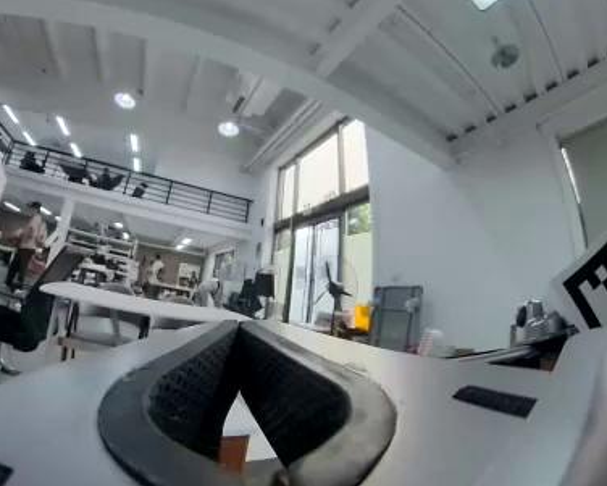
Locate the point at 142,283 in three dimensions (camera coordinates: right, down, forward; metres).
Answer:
(-4.033, 1.195, 5.397)

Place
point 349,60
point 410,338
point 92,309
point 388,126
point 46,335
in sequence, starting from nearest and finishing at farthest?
point 46,335 < point 92,309 < point 349,60 < point 388,126 < point 410,338

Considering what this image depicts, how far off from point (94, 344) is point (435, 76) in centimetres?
295.7

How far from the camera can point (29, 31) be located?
184.6cm

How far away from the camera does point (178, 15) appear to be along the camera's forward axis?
2.976 ft

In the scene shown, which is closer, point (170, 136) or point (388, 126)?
point (388, 126)

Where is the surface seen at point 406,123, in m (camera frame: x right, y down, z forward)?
(0.941, -0.993, 1.997)

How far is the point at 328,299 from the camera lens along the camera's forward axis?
4.361m

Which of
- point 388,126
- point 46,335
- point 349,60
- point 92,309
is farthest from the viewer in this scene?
point 388,126

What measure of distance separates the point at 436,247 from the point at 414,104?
1477 mm

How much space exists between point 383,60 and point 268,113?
4818 mm

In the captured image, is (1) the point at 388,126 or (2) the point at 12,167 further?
(2) the point at 12,167

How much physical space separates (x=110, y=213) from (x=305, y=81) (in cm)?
611.0

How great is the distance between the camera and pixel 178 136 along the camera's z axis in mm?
5651

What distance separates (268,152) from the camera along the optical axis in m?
6.085

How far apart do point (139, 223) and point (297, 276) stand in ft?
14.354

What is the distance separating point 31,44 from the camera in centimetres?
214.5

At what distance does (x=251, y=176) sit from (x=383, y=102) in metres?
5.795

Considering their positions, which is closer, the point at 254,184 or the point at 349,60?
the point at 349,60

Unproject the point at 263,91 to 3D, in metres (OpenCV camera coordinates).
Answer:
(-0.689, -3.173, 4.463)

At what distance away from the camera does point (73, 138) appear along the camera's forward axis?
13.681 feet

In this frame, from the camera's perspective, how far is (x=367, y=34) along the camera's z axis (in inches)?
46.65

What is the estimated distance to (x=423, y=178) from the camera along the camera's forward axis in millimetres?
2888
